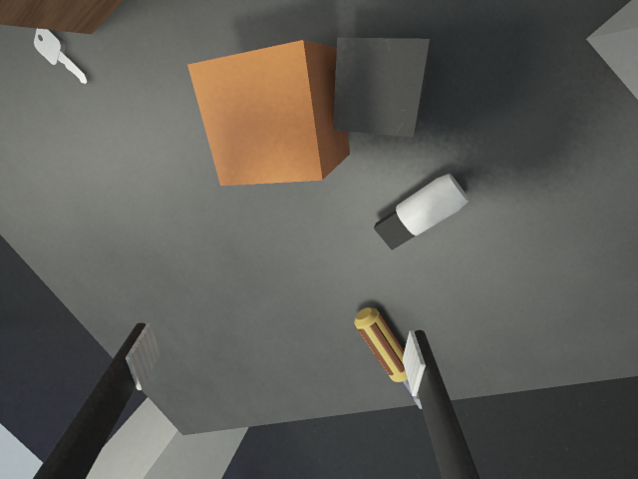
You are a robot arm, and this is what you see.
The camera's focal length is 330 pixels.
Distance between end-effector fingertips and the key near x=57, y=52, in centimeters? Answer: Roughly 24.0 cm.
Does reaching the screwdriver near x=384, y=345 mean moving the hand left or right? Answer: Should be right.
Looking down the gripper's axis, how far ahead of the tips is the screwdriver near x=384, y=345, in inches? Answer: Around 2.6 in to go.
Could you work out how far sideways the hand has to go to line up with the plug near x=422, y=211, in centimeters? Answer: Something like 6.7 cm right.
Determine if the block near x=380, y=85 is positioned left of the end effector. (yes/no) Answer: No.
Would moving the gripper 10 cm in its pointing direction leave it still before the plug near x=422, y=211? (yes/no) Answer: No.
